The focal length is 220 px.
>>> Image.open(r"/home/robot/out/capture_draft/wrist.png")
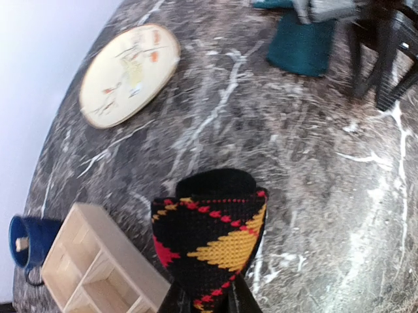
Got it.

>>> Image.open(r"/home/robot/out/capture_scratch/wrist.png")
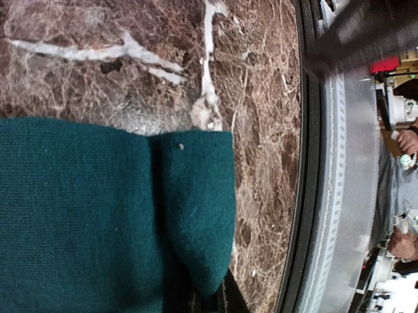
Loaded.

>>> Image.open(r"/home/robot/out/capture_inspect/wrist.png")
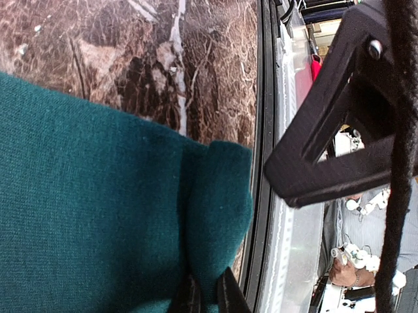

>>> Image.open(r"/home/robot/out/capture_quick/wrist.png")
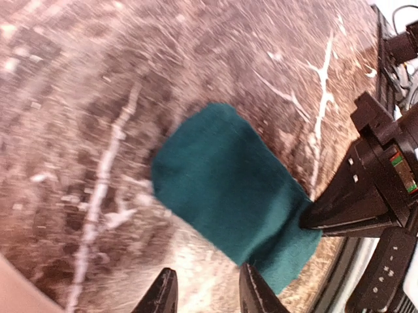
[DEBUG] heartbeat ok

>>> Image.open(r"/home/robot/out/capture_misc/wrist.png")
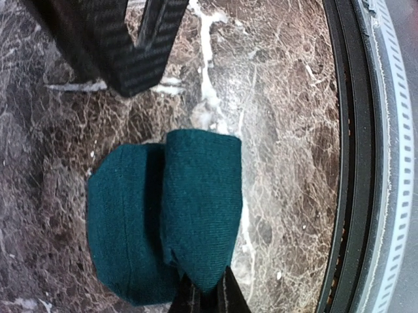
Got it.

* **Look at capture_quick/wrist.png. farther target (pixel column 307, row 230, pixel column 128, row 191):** Pixel column 307, row 230
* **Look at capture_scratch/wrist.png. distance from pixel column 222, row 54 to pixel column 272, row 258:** 14 cm
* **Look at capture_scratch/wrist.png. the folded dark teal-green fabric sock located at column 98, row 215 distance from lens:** 6 cm
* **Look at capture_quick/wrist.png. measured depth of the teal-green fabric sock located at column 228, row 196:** 15 cm
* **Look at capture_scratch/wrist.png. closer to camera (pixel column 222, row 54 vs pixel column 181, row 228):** Pixel column 181, row 228
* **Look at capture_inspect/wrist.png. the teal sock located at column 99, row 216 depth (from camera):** 6 cm
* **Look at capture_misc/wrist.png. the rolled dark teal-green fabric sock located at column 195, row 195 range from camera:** 8 cm
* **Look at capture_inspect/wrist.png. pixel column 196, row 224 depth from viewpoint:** 8 cm
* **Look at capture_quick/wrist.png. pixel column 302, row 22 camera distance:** 22 cm
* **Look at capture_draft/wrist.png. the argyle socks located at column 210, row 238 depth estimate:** 7 cm
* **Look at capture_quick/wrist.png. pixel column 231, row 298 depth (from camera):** 15 cm
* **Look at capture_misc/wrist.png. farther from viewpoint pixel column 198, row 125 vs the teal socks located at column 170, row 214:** Pixel column 198, row 125
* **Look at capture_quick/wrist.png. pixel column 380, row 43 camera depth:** 32 cm
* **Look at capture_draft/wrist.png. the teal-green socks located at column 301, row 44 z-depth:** 25 cm
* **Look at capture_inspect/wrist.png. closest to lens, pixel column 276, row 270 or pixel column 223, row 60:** Pixel column 223, row 60
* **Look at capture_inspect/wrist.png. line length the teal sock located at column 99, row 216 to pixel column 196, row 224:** 4 cm
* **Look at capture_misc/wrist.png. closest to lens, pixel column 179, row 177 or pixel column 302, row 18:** Pixel column 179, row 177
